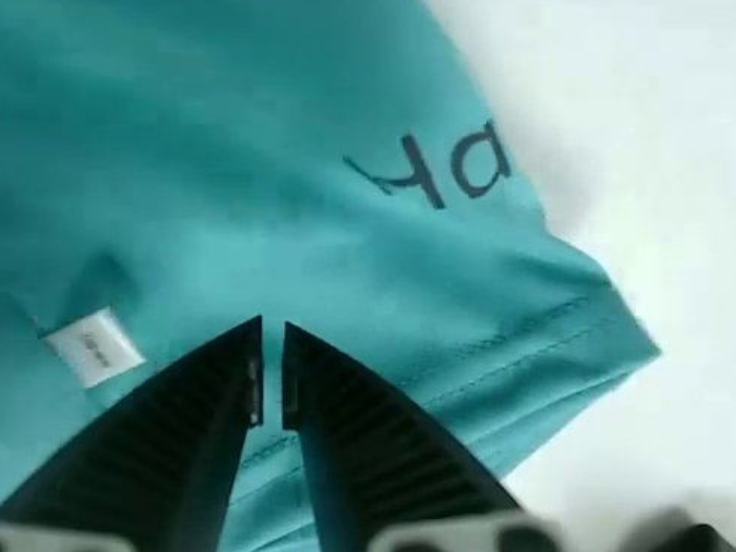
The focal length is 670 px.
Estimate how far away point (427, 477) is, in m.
0.09
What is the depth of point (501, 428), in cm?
18.3
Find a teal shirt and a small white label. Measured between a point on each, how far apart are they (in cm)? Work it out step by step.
Teal shirt: at (196, 109), depth: about 15.5 cm
Small white label: at (93, 343), depth: about 16.6 cm
Offset across the image: about 6.2 cm
Depth offset = 16.6 - 15.5 = 1.1 cm
Distance = sqrt(offset across the image^2 + depth offset^2) = sqrt(6.2^2 + 1.1^2) = 6.3 cm
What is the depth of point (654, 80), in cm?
17.1
